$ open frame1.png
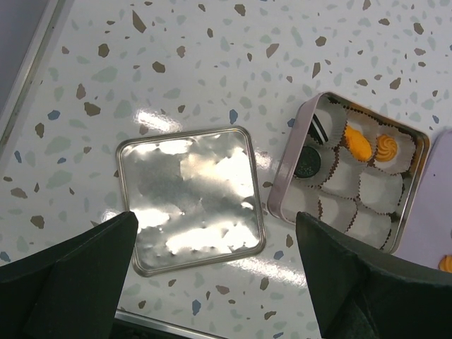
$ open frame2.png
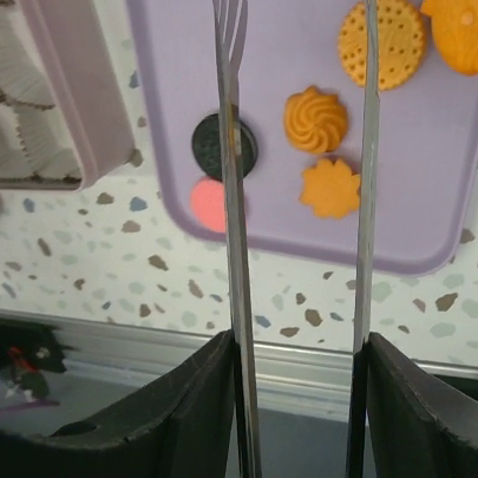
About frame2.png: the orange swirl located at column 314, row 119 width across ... 4.1 centimeters
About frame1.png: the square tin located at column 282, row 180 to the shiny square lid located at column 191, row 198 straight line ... 12.7 centimeters
